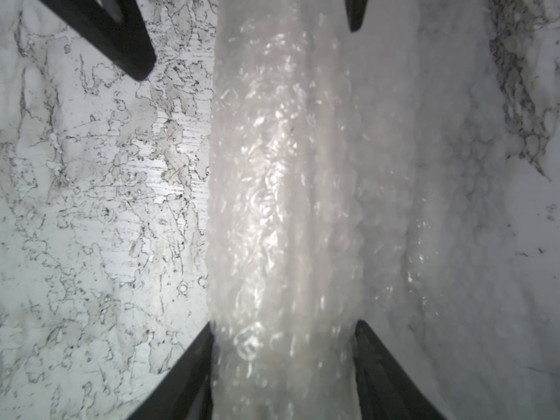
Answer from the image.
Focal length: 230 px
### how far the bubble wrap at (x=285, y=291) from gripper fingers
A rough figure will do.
3 centimetres

